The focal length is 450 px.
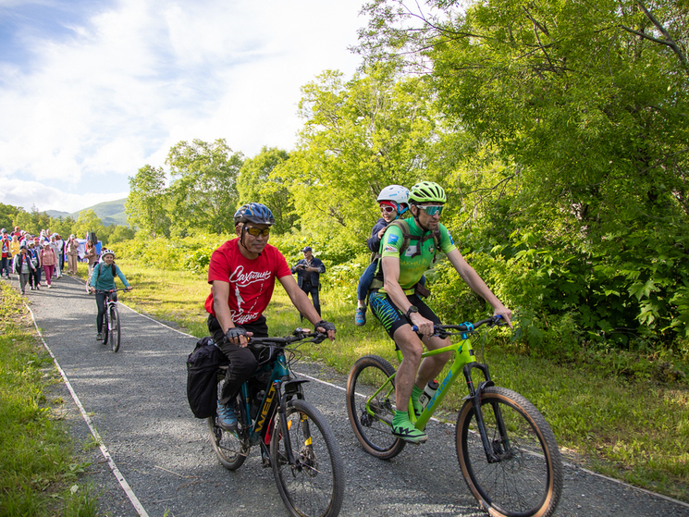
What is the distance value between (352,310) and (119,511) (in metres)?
9.49

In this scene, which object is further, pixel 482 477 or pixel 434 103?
pixel 434 103

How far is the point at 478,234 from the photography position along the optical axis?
27.6ft

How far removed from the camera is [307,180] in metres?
27.6

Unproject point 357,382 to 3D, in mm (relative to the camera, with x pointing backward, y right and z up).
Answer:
(-4352, 127, -1209)

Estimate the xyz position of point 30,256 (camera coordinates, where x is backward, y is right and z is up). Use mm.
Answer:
(-16232, -11435, 69)

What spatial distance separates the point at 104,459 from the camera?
4.07 meters

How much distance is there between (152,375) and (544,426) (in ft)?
19.7

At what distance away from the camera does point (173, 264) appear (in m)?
27.1

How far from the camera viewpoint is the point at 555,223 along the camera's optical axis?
7.55 m

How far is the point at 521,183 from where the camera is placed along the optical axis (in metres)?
7.60

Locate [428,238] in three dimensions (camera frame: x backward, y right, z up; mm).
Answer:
(-3777, 713, 173)

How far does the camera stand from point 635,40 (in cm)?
660

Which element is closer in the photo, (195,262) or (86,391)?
(86,391)

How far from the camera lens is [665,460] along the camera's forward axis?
12.4ft

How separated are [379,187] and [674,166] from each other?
17.7 meters

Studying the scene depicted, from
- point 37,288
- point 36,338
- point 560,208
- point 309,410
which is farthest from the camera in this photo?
point 37,288

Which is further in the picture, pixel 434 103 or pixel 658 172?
pixel 434 103

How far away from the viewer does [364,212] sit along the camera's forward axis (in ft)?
74.4

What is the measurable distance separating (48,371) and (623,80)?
9.35 metres

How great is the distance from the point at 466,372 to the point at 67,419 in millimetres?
4538

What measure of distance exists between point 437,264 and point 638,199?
3.48 meters

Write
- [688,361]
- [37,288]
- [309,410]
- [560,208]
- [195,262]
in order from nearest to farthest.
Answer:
[309,410], [688,361], [560,208], [37,288], [195,262]
